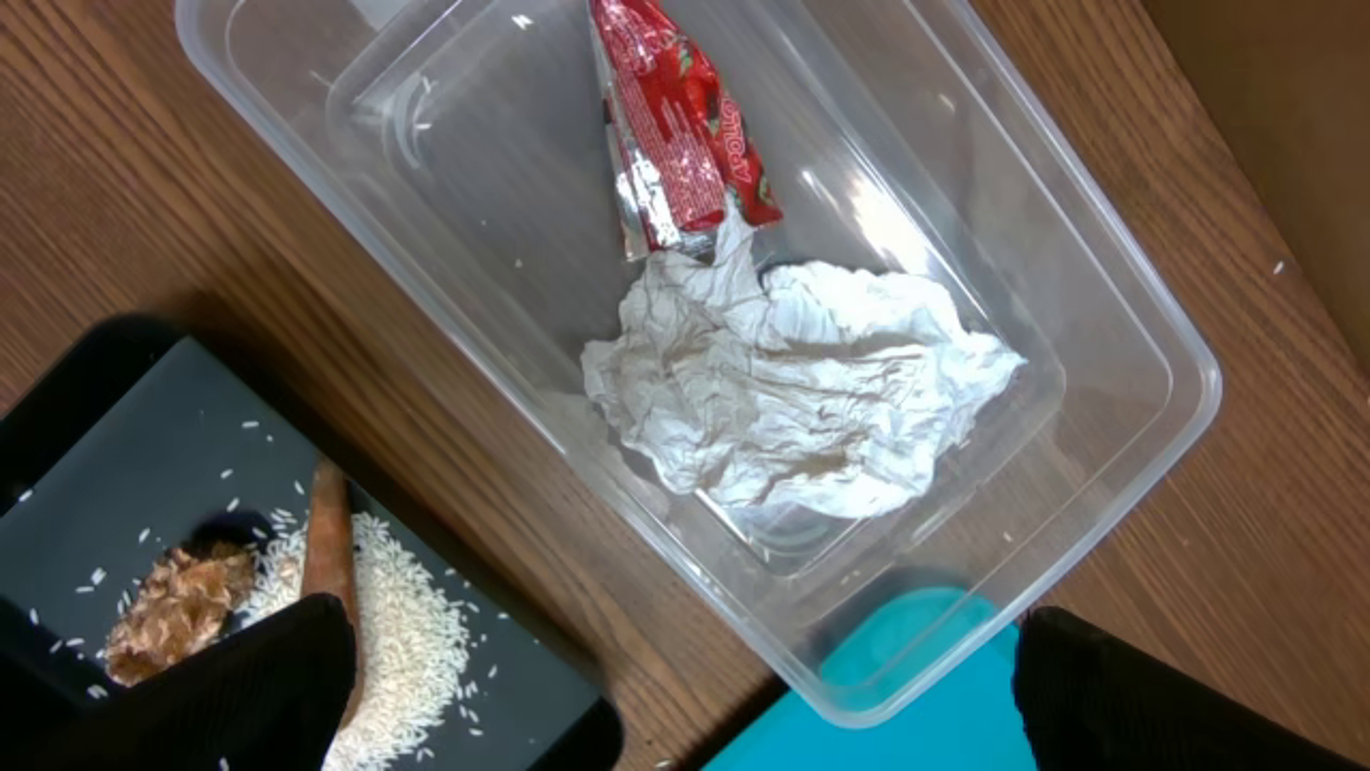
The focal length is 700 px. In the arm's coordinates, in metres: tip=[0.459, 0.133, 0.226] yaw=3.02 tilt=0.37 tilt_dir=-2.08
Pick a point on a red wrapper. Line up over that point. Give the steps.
Red wrapper: at (688, 159)
Going straight down, the gripper lands at: (618, 418)
Gap right in the image ≈ 0.027 m
Gap up in the image ≈ 0.103 m
Image right, in the arm's axes = (cos(yaw), sin(yaw)) = (cos(3.02), sin(3.02)) = (-0.993, 0.121)
Image up, in the arm's axes = (-sin(yaw), cos(yaw)) = (-0.121, -0.993)
Move = gap right × image right + gap up × image up = 0.027 × (-0.993, 0.121) + 0.103 × (-0.121, -0.993) = (-0.039, -0.099) m
New position = tip + move = (0.459, 0.133) + (-0.039, -0.099) = (0.420, 0.034) m
Distance to move = √((-0.039)² + (-0.099)²) = 0.106 m
Lined up already (within 0.02 m)? 0.106 ≥ 0.02, so no
